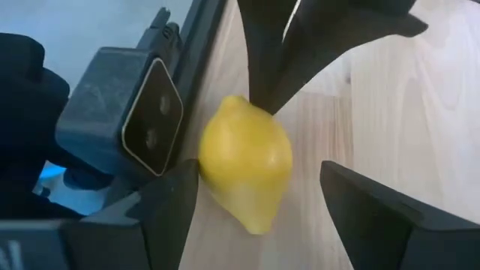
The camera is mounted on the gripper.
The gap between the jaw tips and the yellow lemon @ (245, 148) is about 1.8 centimeters.
